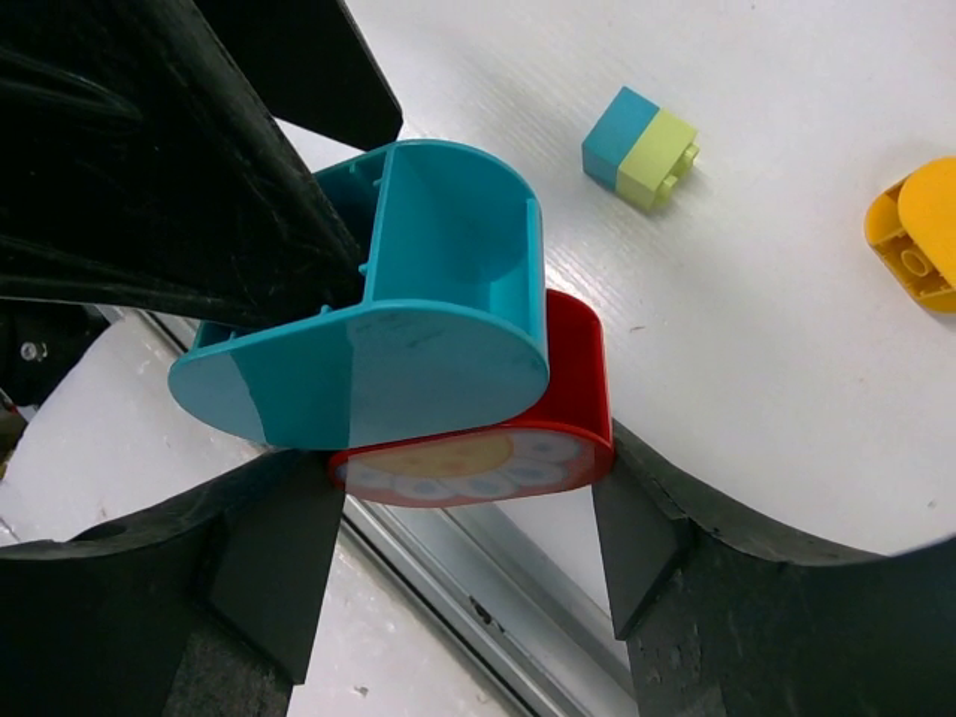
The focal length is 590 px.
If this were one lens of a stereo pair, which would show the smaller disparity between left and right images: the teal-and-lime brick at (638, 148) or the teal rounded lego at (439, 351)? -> The teal-and-lime brick.
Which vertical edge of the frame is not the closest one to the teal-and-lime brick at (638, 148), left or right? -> Left.
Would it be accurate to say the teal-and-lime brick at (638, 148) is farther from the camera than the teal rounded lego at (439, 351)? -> Yes.
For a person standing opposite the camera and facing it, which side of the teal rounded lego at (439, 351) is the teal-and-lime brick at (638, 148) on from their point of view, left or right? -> Left.
